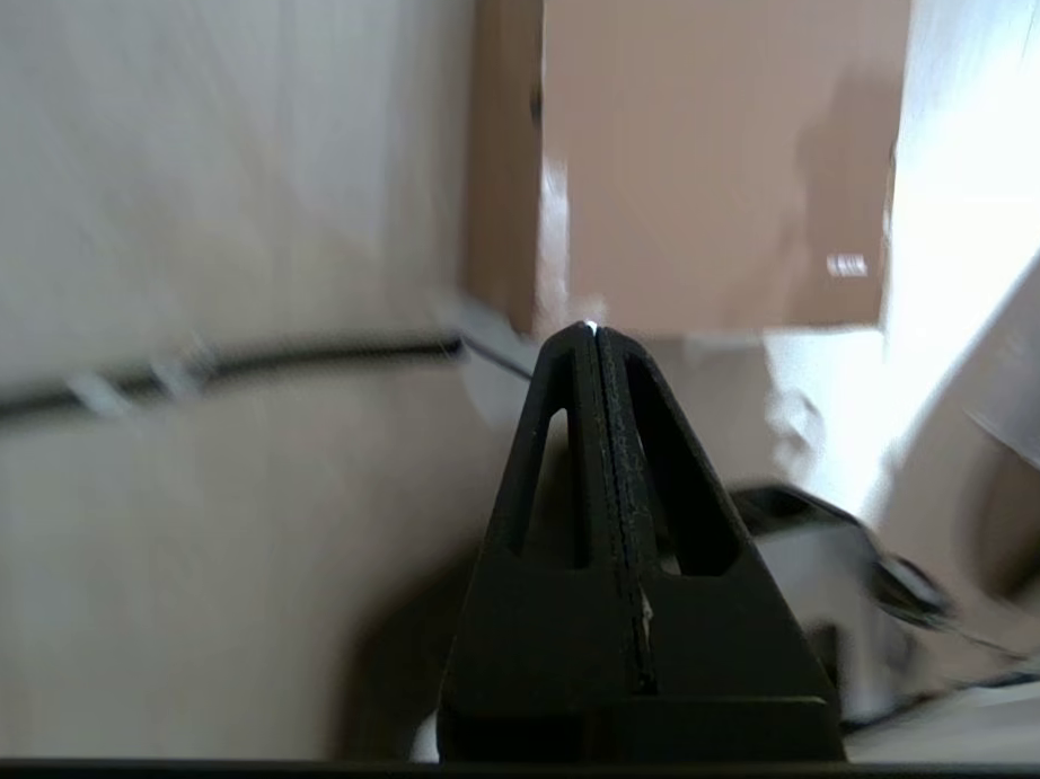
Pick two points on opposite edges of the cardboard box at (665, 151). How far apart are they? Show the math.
Physical span ≈ 36.5 cm
Edges: (470, 151), (892, 151)
Span in the image = 892 - 470 = 422 px
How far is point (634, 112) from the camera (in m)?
0.530
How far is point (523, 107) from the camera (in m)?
0.527
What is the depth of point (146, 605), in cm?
64.4
